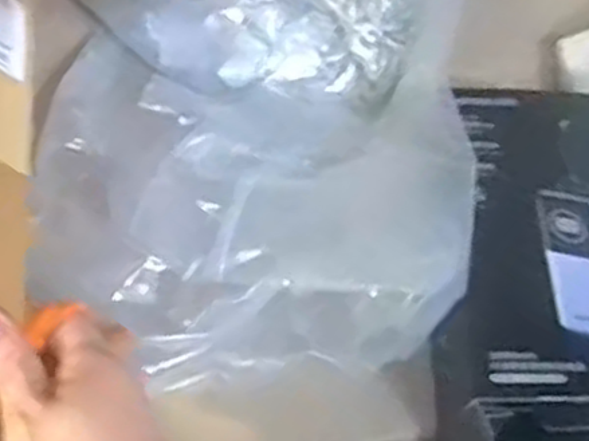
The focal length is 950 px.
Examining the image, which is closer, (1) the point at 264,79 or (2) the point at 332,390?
(2) the point at 332,390

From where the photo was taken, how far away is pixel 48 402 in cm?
35.0

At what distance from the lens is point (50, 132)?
52.7 centimetres

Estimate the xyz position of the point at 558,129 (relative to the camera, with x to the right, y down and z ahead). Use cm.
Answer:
(14.1, -4.9, 51.1)

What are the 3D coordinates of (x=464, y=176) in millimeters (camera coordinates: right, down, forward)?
(84, -22, 470)

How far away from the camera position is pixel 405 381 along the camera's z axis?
0.507 meters

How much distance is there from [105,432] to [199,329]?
13.2 cm

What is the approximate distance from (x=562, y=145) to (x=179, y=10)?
0.229 meters

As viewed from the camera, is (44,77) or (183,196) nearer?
(183,196)

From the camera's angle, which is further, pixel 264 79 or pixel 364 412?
pixel 264 79

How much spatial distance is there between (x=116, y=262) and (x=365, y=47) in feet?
0.692

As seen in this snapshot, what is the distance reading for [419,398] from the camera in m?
0.504

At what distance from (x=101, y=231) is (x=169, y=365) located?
2.92 inches

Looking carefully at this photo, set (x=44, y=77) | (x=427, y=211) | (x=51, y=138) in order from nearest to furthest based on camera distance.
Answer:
(x=427, y=211) < (x=51, y=138) < (x=44, y=77)

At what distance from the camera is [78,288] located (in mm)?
466

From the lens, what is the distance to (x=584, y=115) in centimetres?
52.0

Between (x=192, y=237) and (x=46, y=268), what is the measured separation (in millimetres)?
74

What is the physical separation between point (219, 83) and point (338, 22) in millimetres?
82

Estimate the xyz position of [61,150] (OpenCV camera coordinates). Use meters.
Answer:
(-0.130, -0.039, 0.522)

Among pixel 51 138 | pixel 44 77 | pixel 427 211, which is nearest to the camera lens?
pixel 427 211

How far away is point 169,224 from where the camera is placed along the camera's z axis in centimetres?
48.0

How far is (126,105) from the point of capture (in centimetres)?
56.8

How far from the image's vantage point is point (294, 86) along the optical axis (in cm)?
57.7
